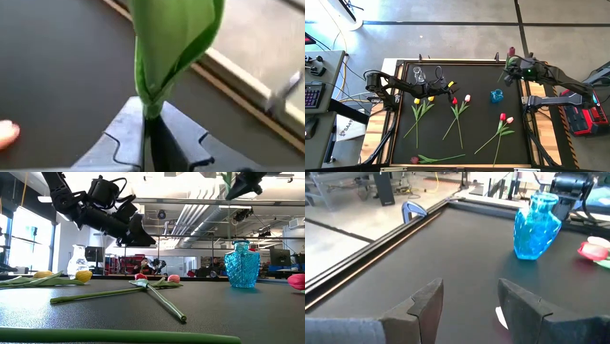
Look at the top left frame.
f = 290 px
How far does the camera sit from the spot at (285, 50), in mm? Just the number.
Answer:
1649
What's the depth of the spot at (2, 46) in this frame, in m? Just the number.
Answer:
0.465
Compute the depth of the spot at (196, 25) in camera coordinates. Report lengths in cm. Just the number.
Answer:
8.3
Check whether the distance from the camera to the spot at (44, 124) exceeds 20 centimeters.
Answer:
Yes.
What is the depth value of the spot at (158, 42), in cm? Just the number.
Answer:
8.1
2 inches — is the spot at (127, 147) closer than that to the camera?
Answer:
No.
